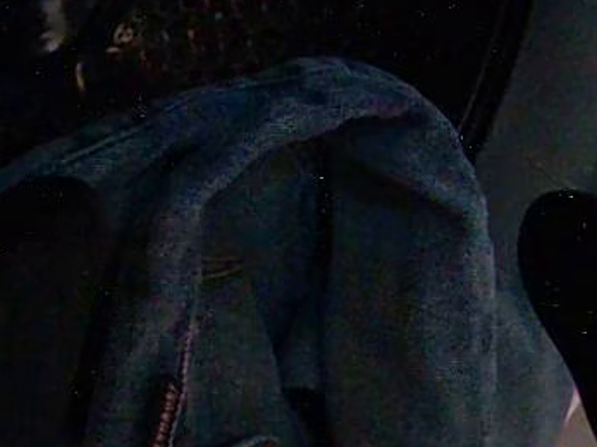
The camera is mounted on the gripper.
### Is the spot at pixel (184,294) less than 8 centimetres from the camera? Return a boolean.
False

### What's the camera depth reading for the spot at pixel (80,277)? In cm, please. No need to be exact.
9 centimetres

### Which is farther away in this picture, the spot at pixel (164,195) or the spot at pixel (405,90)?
The spot at pixel (405,90)

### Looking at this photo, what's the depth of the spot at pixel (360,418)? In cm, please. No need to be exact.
23 centimetres

